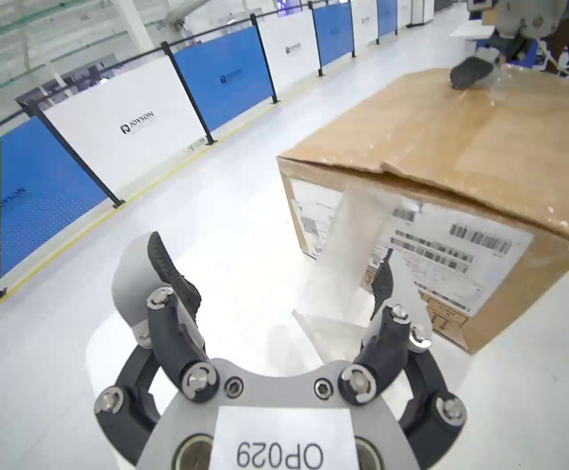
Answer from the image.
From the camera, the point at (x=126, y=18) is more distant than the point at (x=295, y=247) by 1.65 m.
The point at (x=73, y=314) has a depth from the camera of 1.30 m.
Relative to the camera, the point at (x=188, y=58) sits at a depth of 2.36 m.
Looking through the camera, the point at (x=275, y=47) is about 3.07 m away.
